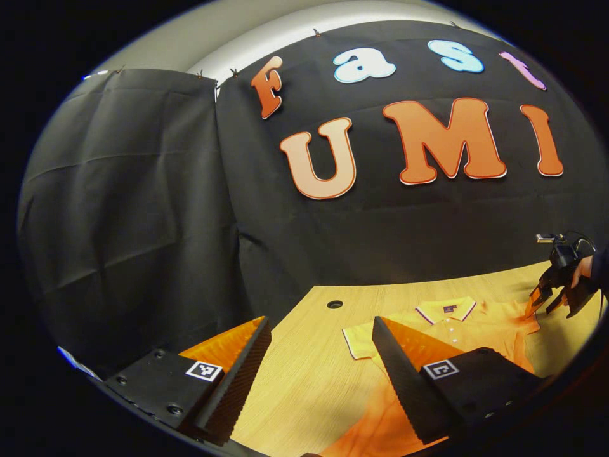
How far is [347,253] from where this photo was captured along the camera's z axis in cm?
78.8

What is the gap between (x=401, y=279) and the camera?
726mm

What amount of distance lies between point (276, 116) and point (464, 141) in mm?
725

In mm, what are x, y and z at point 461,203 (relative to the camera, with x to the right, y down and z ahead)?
(526, -101, 531)

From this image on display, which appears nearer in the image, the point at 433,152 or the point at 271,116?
the point at 433,152

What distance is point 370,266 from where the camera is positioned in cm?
76.6

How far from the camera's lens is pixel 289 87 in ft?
2.161

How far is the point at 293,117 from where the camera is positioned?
699mm

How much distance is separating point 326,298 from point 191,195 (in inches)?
29.45

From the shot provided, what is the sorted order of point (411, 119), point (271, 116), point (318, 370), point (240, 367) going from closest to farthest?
point (240, 367) → point (318, 370) → point (411, 119) → point (271, 116)

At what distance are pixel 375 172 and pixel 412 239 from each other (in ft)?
0.993

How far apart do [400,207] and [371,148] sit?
0.252m

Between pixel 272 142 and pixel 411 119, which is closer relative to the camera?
pixel 411 119

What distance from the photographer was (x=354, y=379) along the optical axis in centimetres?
31.0

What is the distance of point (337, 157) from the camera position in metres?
0.677

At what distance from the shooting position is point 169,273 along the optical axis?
65.9 cm

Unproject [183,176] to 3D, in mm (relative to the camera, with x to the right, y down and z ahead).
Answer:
(-536, -262, 755)

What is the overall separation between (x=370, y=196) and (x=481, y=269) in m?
0.570

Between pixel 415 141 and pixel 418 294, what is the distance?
0.591 m

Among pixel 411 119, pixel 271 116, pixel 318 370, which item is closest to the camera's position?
pixel 318 370

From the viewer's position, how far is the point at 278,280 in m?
0.950

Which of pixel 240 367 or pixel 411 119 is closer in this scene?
pixel 240 367

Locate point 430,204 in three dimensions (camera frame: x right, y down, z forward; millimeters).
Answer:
(421, -97, 585)
